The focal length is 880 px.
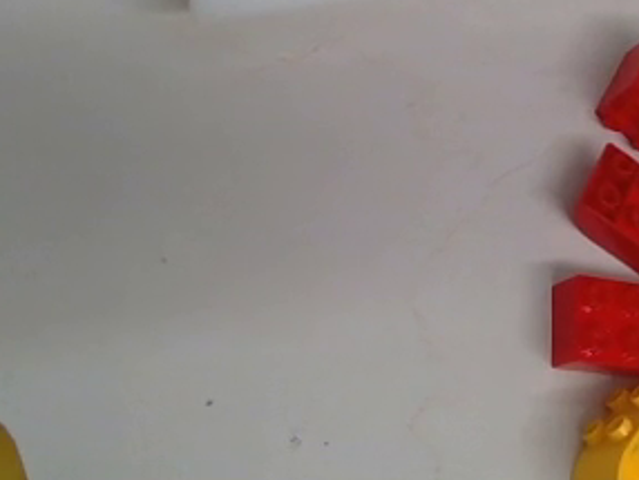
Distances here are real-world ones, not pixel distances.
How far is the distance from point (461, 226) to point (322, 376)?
76mm

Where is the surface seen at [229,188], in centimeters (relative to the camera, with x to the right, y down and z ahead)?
(-3.0, -1.8, 31.1)

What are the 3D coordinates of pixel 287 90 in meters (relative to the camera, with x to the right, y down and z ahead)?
(-0.012, -0.055, 0.325)

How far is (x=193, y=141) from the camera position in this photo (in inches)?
12.29

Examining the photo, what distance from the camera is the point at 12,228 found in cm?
29.1

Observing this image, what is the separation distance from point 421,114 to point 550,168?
5.8 cm

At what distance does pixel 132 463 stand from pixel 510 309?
139 mm

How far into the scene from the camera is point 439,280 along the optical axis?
12.63 inches

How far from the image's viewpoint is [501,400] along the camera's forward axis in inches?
12.39

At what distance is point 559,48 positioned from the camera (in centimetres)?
36.1

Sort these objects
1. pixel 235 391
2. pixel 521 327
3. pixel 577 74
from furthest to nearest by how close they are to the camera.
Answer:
pixel 577 74
pixel 521 327
pixel 235 391

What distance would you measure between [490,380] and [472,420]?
0.051 ft

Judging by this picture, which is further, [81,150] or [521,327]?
[521,327]

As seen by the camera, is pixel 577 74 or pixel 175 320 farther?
pixel 577 74

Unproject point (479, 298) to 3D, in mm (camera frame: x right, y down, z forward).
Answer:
(59, 21, 323)

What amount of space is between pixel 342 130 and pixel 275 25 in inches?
1.88

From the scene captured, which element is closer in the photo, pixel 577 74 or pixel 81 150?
pixel 81 150

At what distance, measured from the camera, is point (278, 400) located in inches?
11.70

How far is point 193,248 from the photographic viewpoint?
0.303 m

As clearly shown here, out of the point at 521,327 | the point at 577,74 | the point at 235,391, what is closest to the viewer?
the point at 235,391

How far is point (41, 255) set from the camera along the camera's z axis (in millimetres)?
291

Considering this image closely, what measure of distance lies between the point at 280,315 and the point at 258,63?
9.3cm

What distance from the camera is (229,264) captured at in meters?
0.304
